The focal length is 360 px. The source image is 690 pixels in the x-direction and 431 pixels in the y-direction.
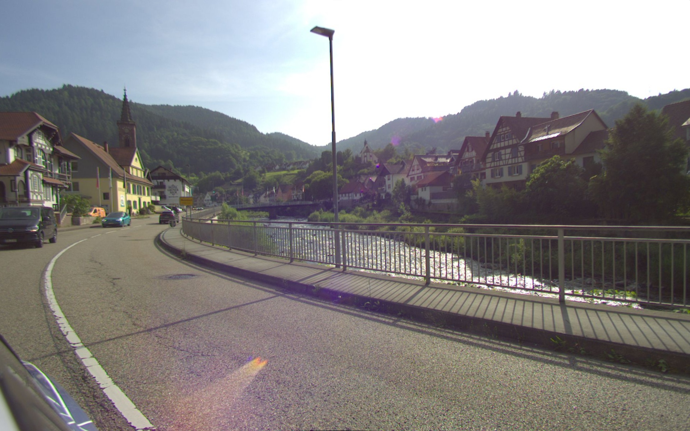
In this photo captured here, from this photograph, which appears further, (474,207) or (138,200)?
(138,200)

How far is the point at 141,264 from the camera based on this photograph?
12356 mm

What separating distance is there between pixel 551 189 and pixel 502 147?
64.7ft

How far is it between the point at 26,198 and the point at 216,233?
27.5 metres

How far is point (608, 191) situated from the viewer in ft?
112

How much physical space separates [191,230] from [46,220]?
6.81 metres

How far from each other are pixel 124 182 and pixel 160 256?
167ft

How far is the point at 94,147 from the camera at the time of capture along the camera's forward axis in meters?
65.1

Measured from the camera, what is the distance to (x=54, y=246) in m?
17.8

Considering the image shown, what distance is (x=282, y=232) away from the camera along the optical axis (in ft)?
36.5

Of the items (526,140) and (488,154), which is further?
(488,154)

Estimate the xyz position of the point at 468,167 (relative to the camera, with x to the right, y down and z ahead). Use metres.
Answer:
(23.84, -8.38, 66.23)

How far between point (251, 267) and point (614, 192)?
118 feet

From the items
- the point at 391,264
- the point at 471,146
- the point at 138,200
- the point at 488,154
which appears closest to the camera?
the point at 391,264

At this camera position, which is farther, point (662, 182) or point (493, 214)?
point (493, 214)

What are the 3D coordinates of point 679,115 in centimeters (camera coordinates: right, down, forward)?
(4216, -1189, 4446)

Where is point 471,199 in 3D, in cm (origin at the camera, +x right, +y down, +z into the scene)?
(1968, -215, 5358)

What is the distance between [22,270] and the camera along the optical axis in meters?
10.2

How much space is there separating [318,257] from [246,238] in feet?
13.9

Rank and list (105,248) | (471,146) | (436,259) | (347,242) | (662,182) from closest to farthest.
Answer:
(436,259) < (347,242) < (105,248) < (662,182) < (471,146)

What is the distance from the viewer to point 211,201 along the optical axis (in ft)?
233

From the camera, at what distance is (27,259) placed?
12.7 metres

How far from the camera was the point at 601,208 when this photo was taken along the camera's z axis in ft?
115
